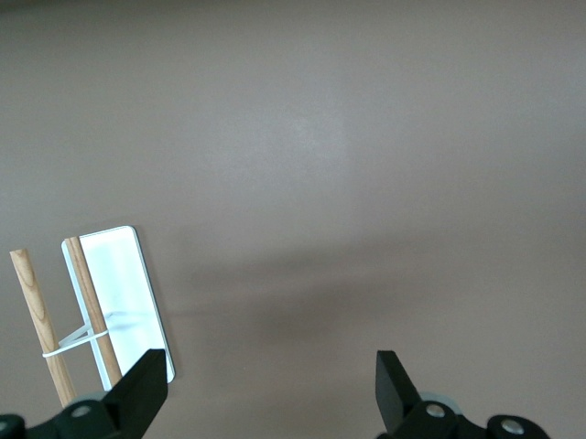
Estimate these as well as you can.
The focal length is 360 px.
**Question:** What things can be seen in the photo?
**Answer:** Two wooden rods, a thin white strip across them, a pale flat panel with rounded corners, and the black fingers of a gripper are in view.

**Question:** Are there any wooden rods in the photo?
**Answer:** Yes, there are two wooden rods on the left side.

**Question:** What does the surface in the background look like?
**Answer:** It is a plain, smooth, grey-brown surface with soft shadows on it.

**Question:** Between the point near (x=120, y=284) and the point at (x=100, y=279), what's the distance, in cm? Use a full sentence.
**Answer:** The straight-line distance between the point near (x=120, y=284) and the point at (x=100, y=279) is 3.1 cm.

